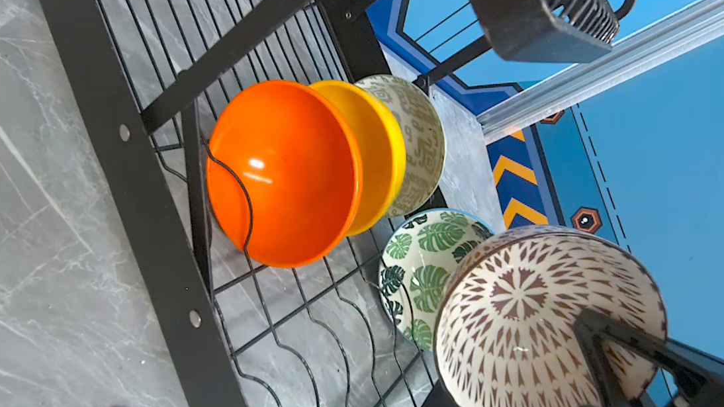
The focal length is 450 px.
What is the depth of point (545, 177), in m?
0.780
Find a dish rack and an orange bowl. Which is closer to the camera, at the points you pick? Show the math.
Dish rack: at (192, 2), depth ≈ 36.9 cm
Orange bowl: at (285, 143), depth ≈ 30.6 cm
Compare the depths: 30.6 < 36.9
Closer to the camera: orange bowl
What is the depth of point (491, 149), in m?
0.865
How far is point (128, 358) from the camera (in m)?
0.246
